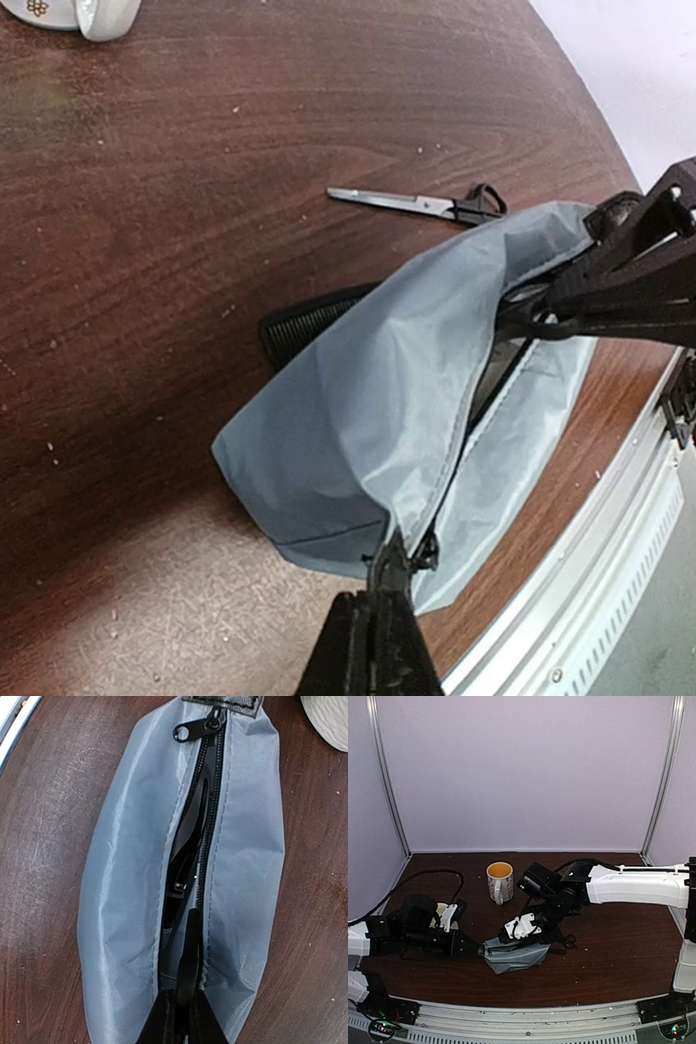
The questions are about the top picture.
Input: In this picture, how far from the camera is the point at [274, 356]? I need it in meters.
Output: About 0.210 m from the camera.
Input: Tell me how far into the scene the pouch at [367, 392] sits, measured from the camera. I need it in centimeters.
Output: Close to 12.6 cm.
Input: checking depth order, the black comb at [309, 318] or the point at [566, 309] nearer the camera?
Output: The point at [566, 309], I think.
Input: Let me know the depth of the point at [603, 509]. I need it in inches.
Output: The point at [603, 509] sits about 12.9 in away.
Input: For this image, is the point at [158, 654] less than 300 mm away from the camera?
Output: Yes.
